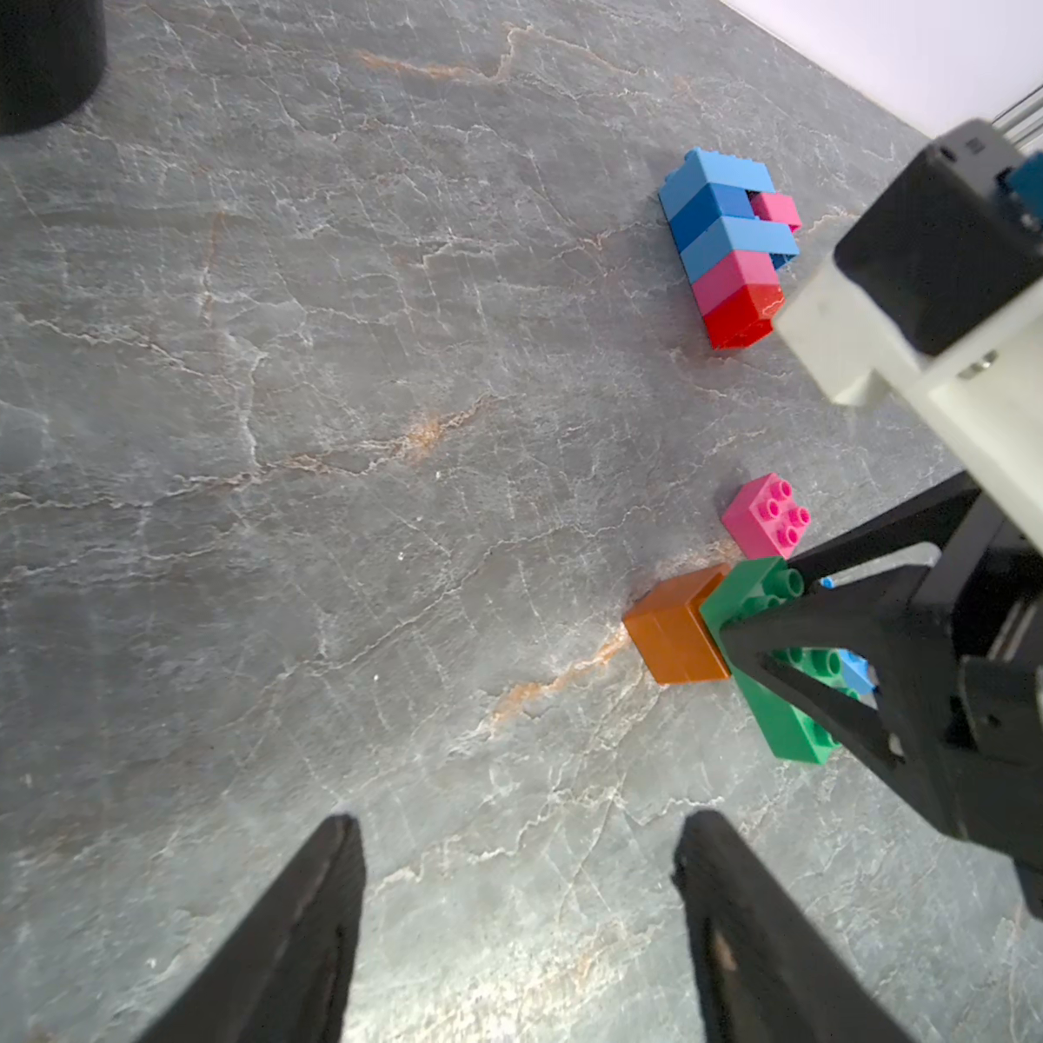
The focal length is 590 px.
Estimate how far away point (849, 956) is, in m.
0.27
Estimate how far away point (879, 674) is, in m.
0.14
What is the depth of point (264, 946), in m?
0.07
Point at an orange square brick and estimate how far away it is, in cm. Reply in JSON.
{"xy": [664, 621], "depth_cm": 23.1}
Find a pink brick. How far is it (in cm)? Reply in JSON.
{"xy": [762, 519], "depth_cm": 28.8}
